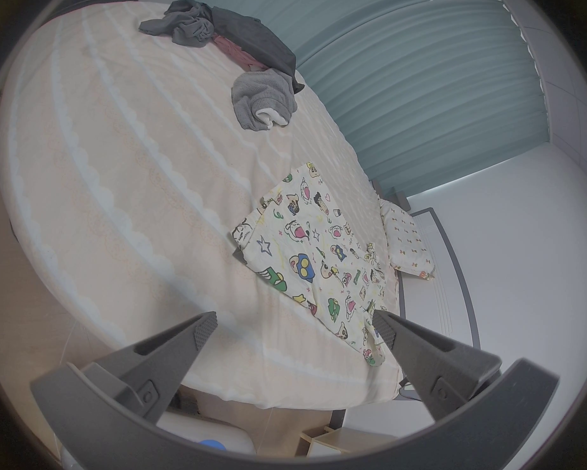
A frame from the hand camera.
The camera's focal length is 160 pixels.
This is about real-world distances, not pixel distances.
- What's the as-the-crow-flies distance from the spot at pixel (246, 154) to the spot at pixel (391, 183)?
- 71.8 inches
- Give the depth of the spot at pixel (255, 337) relative to the camera.
- 6.9 inches
- depth of the spot at pixel (399, 283)
- 40.8 inches
- What's the camera depth reading for the spot at pixel (391, 183)?
- 62.9 inches
- What is the distance between the camera and the spot at pixel (206, 228)?
- 6.8 inches
- How far is the spot at pixel (219, 265) from where the picture was taken?
- 6.8 inches
- What's the distance from my viewpoint to the spot at pixel (385, 138)?
- 49.9 inches
